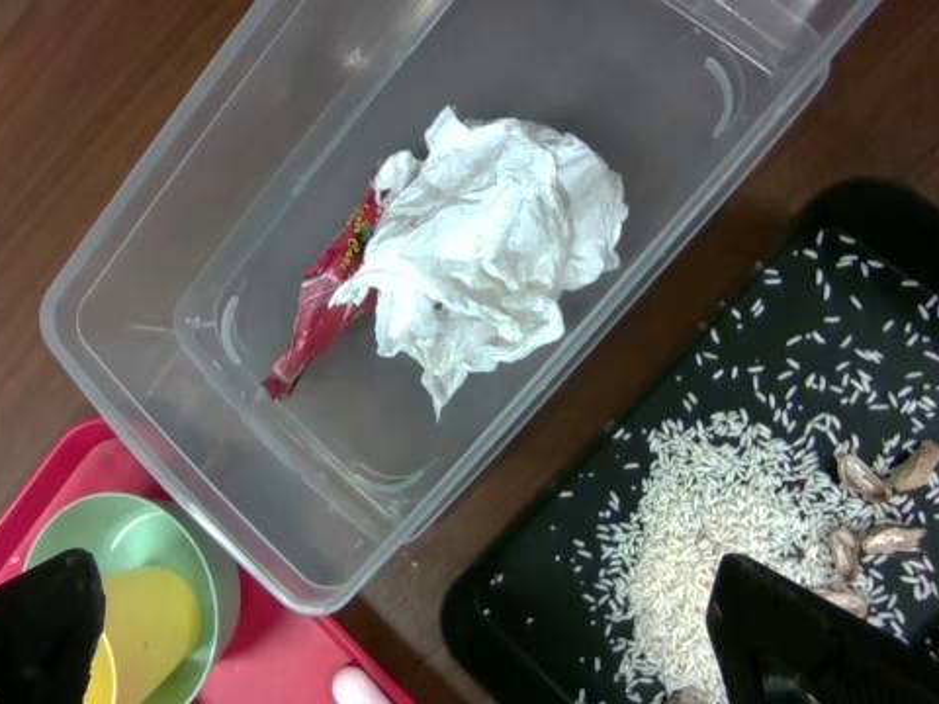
Prompt: What distance is the green bowl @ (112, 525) from the robot's fingertips?
Response: Approximately 29.8 cm.

Prompt: What distance is the red wrapper from the robot's fingertips?
Response: Approximately 24.3 cm.

Prompt: What distance is the black tray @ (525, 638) from the robot's fingertips?
Response: Approximately 25.0 cm.

